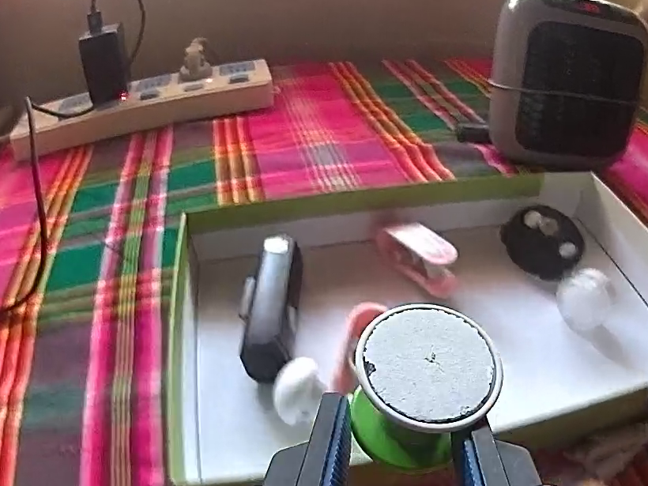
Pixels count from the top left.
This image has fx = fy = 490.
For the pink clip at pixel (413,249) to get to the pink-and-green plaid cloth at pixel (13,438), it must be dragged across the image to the left.
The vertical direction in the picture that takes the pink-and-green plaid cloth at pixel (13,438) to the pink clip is up.
